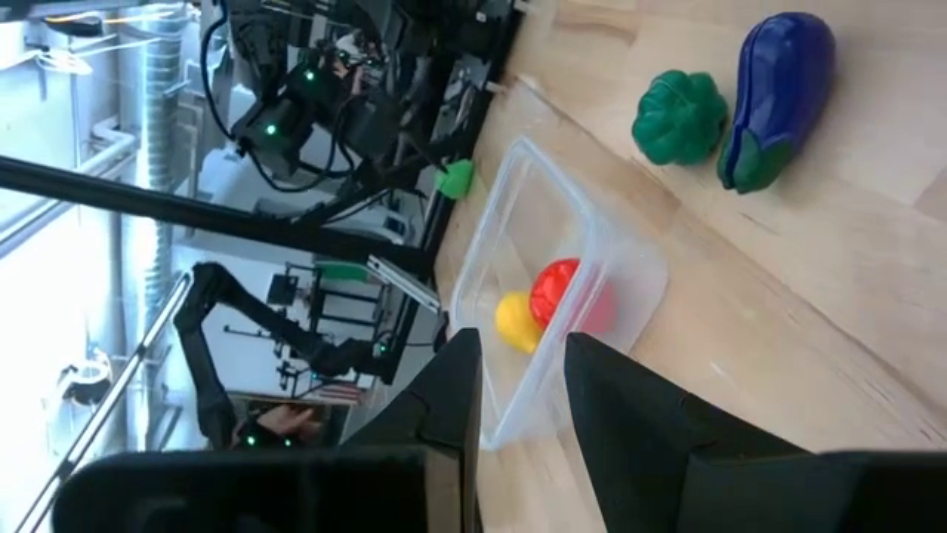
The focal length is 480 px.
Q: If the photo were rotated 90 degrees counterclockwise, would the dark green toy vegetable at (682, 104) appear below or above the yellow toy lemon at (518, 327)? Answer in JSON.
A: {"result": "above"}
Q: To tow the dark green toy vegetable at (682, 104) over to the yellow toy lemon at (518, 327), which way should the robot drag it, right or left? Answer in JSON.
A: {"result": "left"}
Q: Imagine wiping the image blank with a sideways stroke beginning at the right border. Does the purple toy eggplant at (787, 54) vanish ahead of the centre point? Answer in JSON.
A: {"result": "yes"}
